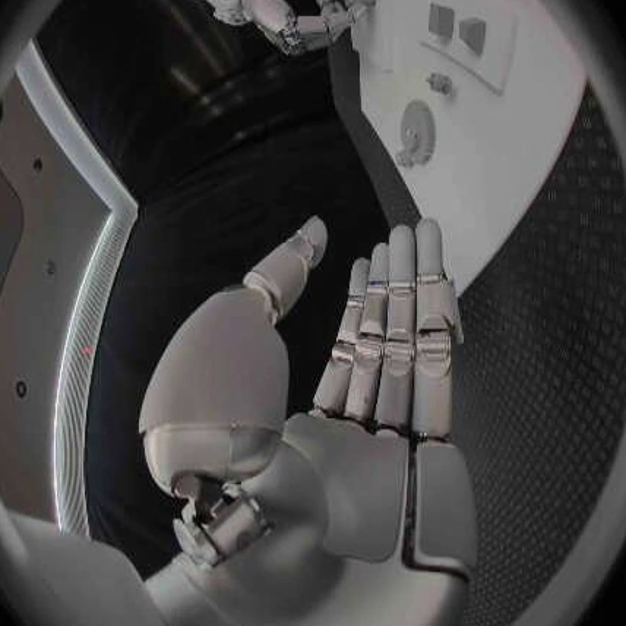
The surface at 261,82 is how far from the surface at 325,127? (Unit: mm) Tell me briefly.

approx 530 millimeters

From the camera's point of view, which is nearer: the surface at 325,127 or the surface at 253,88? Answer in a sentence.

The surface at 253,88 is closest.

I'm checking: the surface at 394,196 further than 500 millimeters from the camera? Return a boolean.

False

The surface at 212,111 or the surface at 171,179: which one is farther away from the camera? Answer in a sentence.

I think the surface at 171,179.

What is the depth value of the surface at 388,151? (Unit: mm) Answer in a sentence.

That's 277 millimeters.

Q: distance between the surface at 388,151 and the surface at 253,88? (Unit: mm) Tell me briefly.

Just about 1205 millimeters.

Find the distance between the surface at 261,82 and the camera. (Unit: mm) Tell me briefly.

Depth: 874 millimeters.

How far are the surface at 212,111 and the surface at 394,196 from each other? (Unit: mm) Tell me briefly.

Just about 1354 millimeters.

